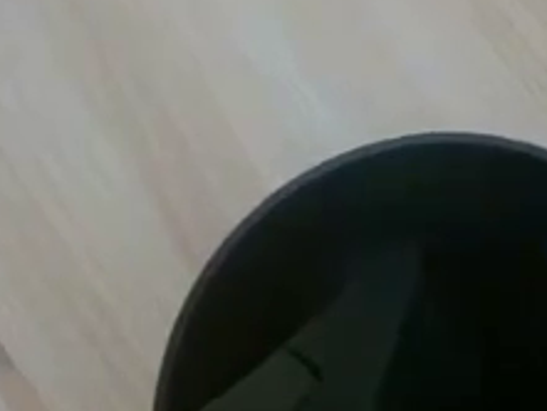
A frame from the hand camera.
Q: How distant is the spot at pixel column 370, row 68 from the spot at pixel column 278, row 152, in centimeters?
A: ~4 centimeters.
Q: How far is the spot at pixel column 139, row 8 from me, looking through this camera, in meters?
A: ~0.25 meters.
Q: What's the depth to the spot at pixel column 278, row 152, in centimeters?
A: ~24 centimeters.
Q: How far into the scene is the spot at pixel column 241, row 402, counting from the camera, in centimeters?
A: ~7 centimeters.
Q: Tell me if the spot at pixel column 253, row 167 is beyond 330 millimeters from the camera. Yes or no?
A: No.
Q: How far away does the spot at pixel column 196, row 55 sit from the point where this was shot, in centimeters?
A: ~25 centimeters.
